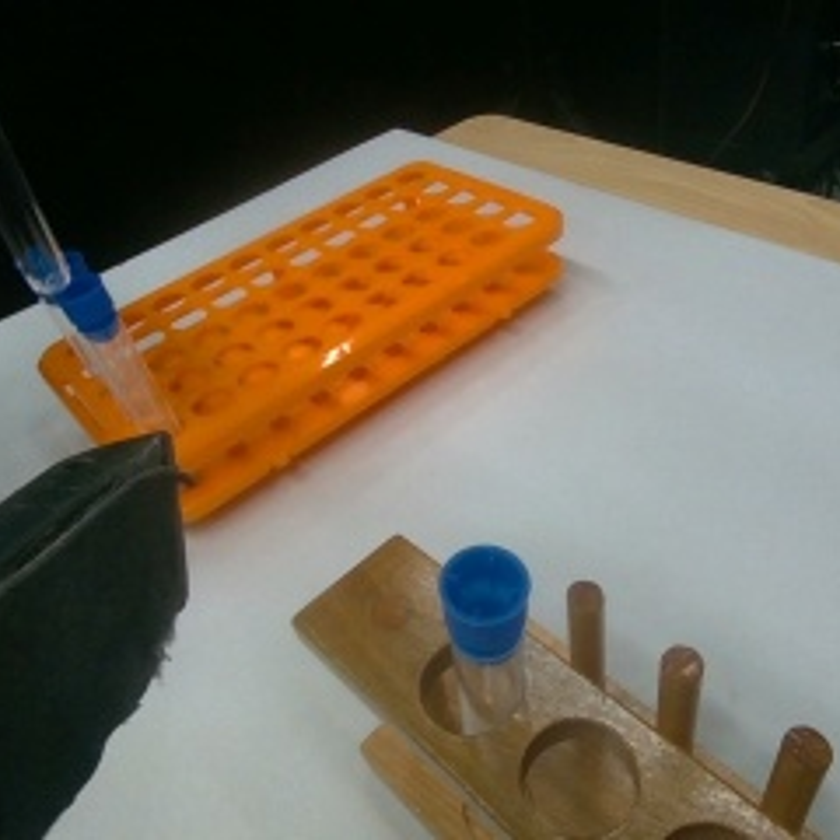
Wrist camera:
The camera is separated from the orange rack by 13.5 in.
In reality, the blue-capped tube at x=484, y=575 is 0.5 in wide.
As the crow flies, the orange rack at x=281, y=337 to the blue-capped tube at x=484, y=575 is 9.1 in.
